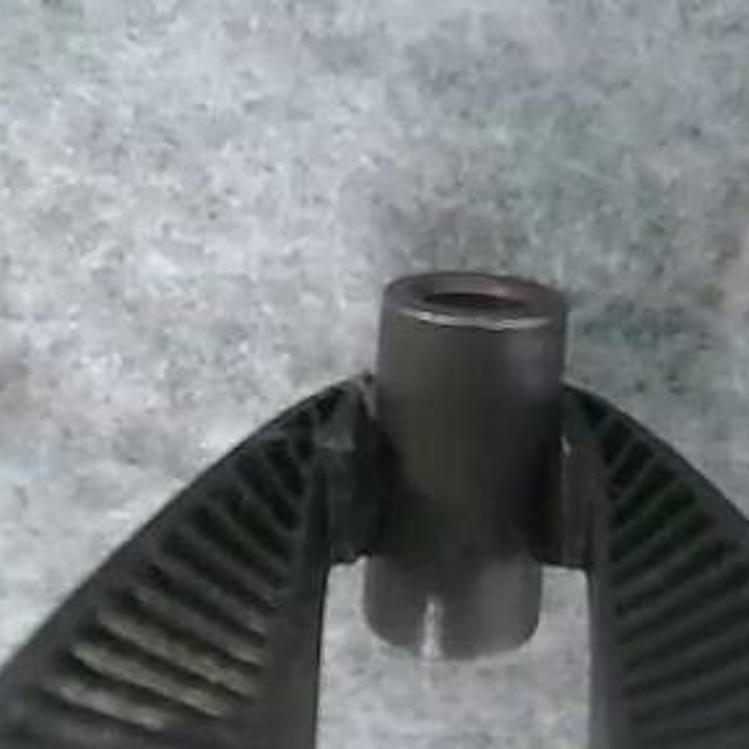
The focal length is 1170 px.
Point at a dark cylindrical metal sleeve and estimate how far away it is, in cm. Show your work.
Pixel: (469, 383)
Edge pixels: (447, 656), (477, 274)
Span in the image = sqrt((477 - 447)^2 + (656 - 274)^2) = 383 px
Real span ≈ 3.8 cm
Distance from the camera = focal length * real span / span in the image = 1170 * 3.8 / 383 = 11.6 cm
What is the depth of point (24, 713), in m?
0.080
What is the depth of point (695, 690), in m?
0.086
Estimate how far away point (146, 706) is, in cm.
8.3
